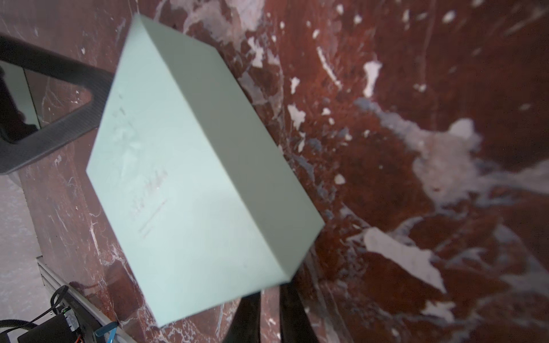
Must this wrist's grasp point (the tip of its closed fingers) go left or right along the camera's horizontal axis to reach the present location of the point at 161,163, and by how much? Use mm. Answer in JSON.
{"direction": "left", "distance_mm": 41}

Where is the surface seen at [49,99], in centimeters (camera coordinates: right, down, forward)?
(-26.7, -8.3, 23.5)

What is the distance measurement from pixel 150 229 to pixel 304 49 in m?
0.10

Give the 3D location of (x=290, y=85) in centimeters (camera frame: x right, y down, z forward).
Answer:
(0.9, -3.3, 7.9)

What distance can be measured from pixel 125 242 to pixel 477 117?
0.489 feet

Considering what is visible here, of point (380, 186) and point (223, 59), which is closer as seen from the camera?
point (380, 186)

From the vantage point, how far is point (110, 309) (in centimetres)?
25.6

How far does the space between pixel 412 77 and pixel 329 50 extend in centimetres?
2.8

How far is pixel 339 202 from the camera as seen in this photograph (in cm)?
7.7

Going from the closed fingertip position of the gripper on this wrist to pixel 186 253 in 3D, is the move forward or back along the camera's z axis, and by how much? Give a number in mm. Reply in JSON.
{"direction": "back", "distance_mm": 22}

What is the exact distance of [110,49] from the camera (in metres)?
0.14

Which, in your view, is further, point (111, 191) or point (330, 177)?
point (111, 191)

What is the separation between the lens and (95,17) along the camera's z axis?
147mm

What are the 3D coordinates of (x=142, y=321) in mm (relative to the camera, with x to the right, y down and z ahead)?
(-134, 149, 205)

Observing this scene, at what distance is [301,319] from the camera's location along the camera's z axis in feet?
0.22

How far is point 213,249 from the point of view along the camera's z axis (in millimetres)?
65

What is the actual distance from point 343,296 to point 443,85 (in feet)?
0.26

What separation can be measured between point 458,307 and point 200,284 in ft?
0.29

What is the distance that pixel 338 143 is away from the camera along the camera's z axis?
7.3 centimetres

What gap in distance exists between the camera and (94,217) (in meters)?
0.23

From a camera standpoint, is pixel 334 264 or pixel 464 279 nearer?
pixel 464 279

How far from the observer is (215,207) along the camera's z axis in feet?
0.20

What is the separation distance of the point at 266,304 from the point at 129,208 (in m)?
0.09

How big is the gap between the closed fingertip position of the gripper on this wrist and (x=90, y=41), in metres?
0.22

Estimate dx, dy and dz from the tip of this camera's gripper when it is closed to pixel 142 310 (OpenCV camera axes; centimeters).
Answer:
(-13.1, 8.3, 10.4)
